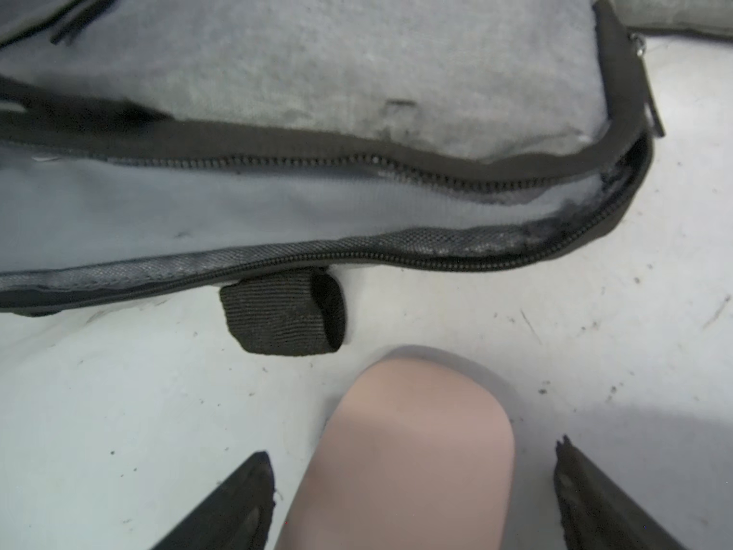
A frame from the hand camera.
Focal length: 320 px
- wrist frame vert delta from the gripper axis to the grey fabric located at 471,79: up by 95 mm
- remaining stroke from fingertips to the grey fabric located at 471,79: 36 mm
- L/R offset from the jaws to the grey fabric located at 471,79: right by 15 mm
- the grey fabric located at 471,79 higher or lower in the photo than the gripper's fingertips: higher
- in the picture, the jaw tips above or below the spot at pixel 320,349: below
